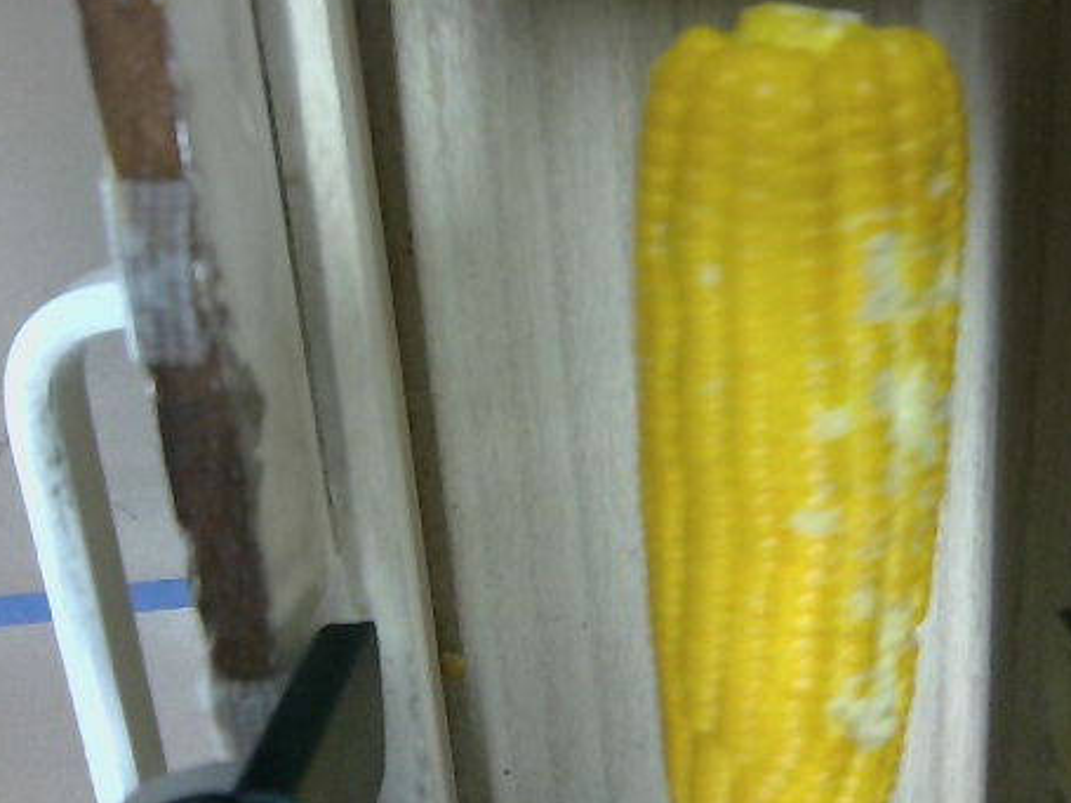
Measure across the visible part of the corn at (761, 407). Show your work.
Actual span ≈ 4.6 cm
Edge pixels: (641, 407), (947, 407)
Span in pixels = 947 - 641 = 306 px
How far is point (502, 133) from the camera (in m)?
0.198
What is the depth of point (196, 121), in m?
0.123
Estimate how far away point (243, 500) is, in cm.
13.2
